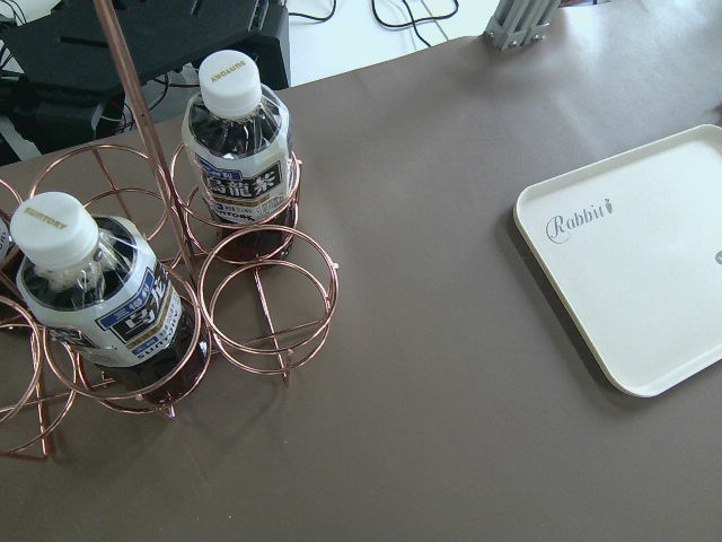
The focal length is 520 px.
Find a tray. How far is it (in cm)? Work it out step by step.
Location: (623, 230)
Opposite edges: (612, 157), (689, 375)
Size in the image = sqrt((689 - 612)**2 + (375 - 157)**2) = 231 px
Actual size ~ 23.3 cm
Distance from the camera = focal length * actual size / size in the image = 520 * 23.3 / 231 = 52.5 cm
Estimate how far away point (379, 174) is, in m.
0.515
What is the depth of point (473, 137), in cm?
55.0
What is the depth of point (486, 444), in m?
0.430
